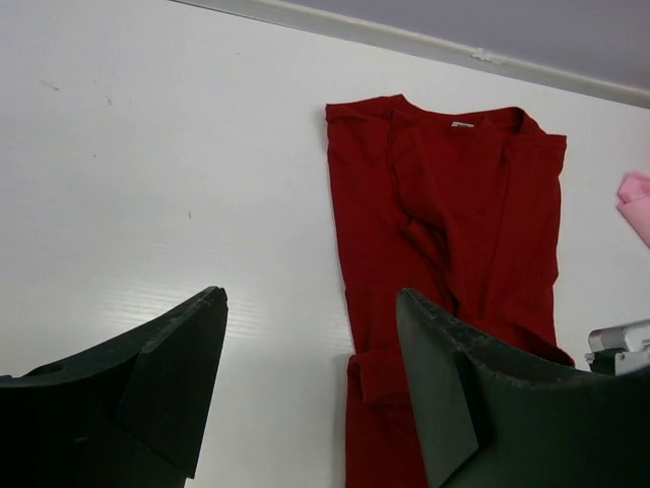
Input: Work out how far the dark red shirt at <447, 203> is from the camera's viewpoint. Give it in millimetres.
Output: 425 mm
Input: Compute the depth of the spot at <426, 441> in camera coordinates. Give it in millimetres.
Output: 107 mm
Input: Looking at this photo, is the spot at <113, 415> or the spot at <266, 290> farther from where the picture was taken?
Output: the spot at <266, 290>
Input: depth of the spot at <220, 179>
Give it in millimetres.
Output: 399 mm
Input: which of the spot at <18, 324> and the spot at <264, 140> does the camera see from farther away
Output: the spot at <264, 140>
Input: Could you estimate how far the spot at <271, 370> is from the camera? Give it in millimetres.
Output: 364 mm
